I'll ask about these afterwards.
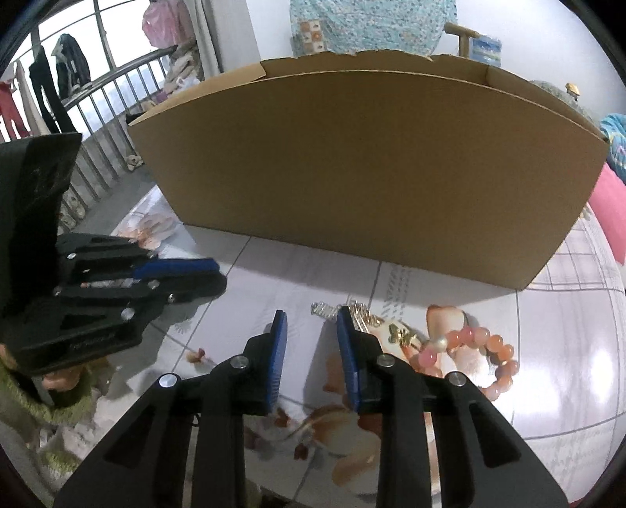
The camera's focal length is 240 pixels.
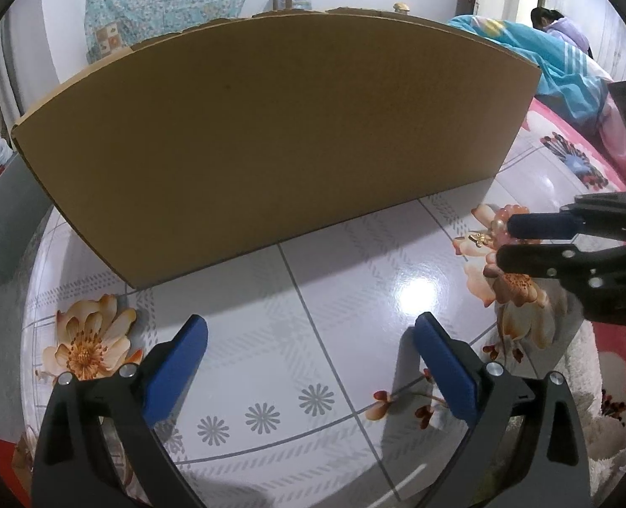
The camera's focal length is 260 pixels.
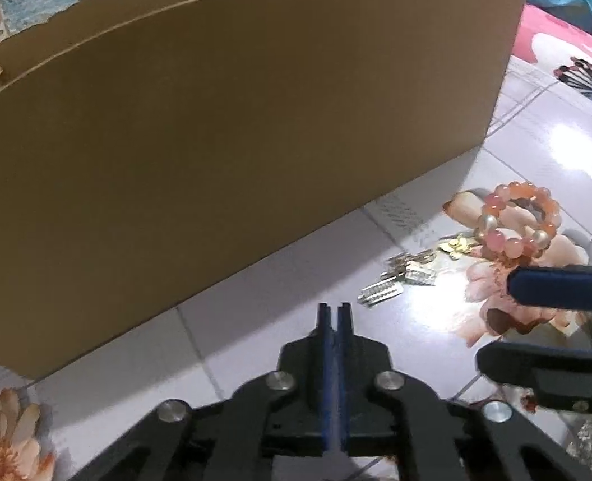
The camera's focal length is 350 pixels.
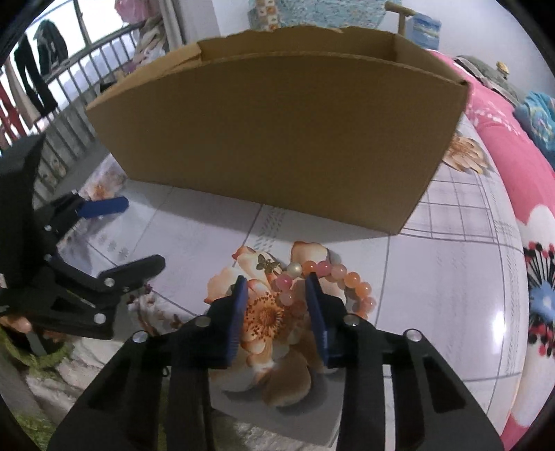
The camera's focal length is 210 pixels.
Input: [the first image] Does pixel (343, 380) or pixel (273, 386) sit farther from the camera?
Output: pixel (343, 380)
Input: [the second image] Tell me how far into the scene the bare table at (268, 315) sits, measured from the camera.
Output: 4.8in
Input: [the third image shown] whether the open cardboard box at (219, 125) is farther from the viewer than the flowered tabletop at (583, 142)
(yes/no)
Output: no
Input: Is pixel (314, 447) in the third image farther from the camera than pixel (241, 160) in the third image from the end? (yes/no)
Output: no
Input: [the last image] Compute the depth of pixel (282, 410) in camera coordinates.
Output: 3.5in
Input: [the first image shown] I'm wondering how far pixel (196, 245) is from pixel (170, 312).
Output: 2.5in
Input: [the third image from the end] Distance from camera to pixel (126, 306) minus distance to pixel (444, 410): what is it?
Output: 1.1in
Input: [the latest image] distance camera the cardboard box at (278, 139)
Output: 4.1in
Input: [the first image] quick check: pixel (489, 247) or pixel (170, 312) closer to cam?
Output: pixel (489, 247)
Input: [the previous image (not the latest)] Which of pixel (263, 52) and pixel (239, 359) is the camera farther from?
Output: pixel (239, 359)
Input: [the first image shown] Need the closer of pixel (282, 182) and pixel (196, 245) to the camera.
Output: pixel (282, 182)
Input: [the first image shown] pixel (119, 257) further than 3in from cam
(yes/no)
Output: yes
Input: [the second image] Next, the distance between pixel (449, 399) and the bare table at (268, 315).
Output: 3.5in
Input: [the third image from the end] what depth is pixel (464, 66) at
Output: 3.2in
